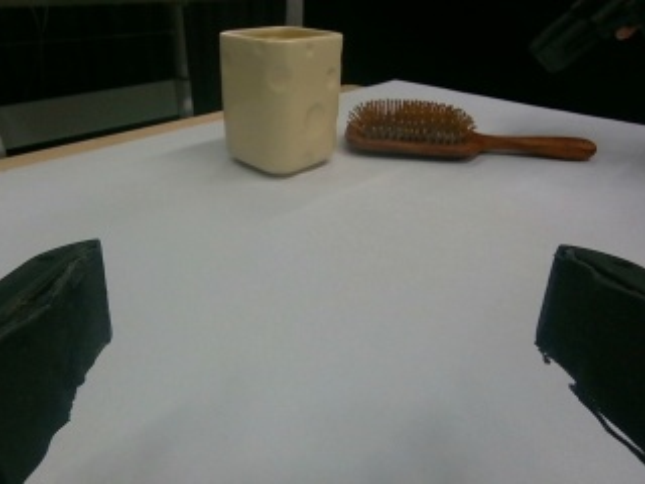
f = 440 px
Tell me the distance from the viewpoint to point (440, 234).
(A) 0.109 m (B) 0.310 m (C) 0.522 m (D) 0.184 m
B
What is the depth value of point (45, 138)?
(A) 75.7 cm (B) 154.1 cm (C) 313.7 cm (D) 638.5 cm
B
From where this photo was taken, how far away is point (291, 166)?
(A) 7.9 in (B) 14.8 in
B
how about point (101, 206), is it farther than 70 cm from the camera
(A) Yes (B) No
B
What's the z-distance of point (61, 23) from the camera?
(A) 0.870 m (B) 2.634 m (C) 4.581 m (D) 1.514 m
D
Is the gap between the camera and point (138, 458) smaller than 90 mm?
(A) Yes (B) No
B
